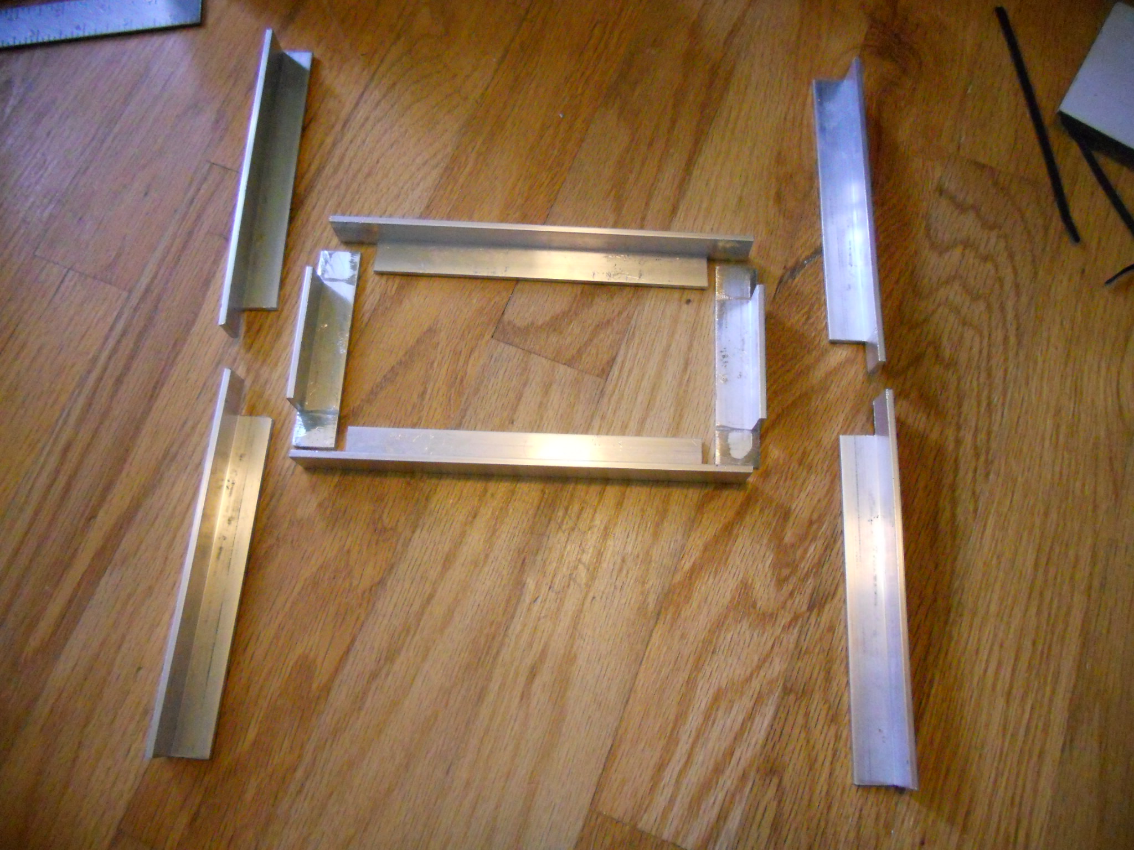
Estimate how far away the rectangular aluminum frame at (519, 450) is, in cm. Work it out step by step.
Endpoints: (295, 340), (764, 358)
True size ≈ 21.4 cm
Size in pixels = sqrt((764 - 295)^2 + (358 - 340)^2) = 469 px
Focal length ≈ 880 px
Distance = focal length * true size / size in pixels = 880 * 21.4 / 469 = 40.2 cm
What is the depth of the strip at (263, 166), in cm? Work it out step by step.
Endpoints: (273, 33), (228, 333)
True size ≈ 14.8 cm
Size in pixels = sqrt((273 - 228)^2 + (333 - 33)^2) = 303 px
Distance = focal length * true size / size in pixels = 880 * 14.8 / 303 = 43.0 cm
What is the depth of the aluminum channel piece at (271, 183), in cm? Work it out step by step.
Endpoints: (276, 42), (232, 336)
True size ≈ 14.5 cm
Size in pixels = sqrt((276 - 232)^2 + (336 - 42)^2) = 297 px
Distance = focal length * true size / size in pixels = 880 * 14.5 / 297 = 43.0 cm
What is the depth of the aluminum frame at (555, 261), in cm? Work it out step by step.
Endpoints: (295, 338), (765, 359)
True size ≈ 21.4 cm
Size in pixels = sqrt((765 - 295)^2 + (359 - 338)^2) = 470 px
Distance = focal length * true size / size in pixels = 880 * 21.4 / 470 = 40.1 cm
